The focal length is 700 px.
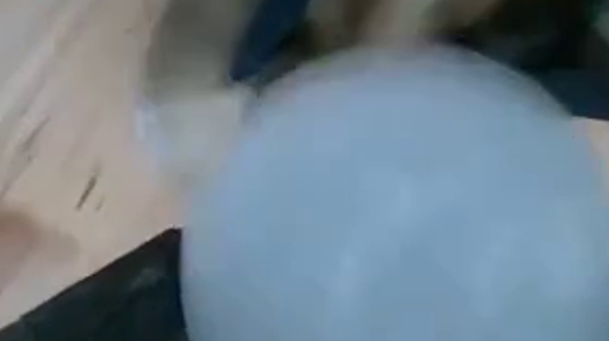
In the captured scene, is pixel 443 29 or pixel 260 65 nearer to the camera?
pixel 260 65

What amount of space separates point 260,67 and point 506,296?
12.0 cm

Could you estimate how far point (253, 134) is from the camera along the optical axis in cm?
9.0

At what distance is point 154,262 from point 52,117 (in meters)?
0.140

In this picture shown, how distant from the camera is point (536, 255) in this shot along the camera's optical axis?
0.082 metres

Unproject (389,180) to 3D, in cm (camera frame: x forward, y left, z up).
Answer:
(7.9, -1.0, -0.1)

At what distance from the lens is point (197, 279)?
9.1cm

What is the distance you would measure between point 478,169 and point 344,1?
5.58 inches

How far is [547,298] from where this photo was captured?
0.270 ft

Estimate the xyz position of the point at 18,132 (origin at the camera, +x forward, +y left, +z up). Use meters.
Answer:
(0.218, 0.088, 0.012)

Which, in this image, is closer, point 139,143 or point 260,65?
point 260,65

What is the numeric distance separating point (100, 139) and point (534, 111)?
16.2 cm

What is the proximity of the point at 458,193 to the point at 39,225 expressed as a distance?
182 mm

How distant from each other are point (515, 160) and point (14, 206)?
0.186 m

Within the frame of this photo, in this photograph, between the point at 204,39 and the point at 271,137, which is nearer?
the point at 271,137

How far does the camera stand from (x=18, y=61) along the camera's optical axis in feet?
0.690

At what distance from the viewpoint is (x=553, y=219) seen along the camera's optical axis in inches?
3.24

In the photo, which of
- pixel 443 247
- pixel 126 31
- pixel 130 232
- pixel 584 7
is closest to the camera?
pixel 443 247

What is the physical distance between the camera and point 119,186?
0.747 feet

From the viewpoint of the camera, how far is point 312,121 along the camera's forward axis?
0.273 feet

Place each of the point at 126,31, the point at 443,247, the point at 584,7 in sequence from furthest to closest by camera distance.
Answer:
the point at 126,31
the point at 584,7
the point at 443,247

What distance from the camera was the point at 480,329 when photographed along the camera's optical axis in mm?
81

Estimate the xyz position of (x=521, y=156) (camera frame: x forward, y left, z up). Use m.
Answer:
(0.082, -0.026, 0.002)
